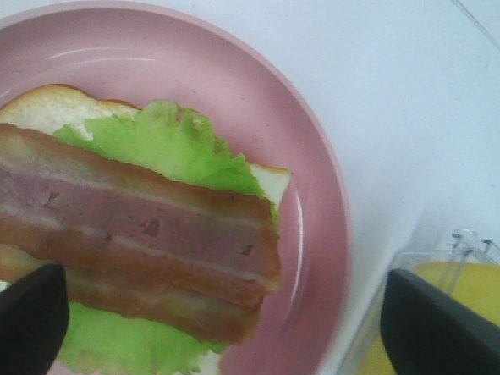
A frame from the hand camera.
### Robot, how far forward along the gripper's axis is the plate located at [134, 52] from your fingertips (m)? Leave out the unit.
0.105

### how much do i slide the jaws over and up or down so they're lined up on the plate
Report lengths in m.
left: 0.042; up: 0.060

### gripper to the bacon located at [160, 245]: go left or go right?
left

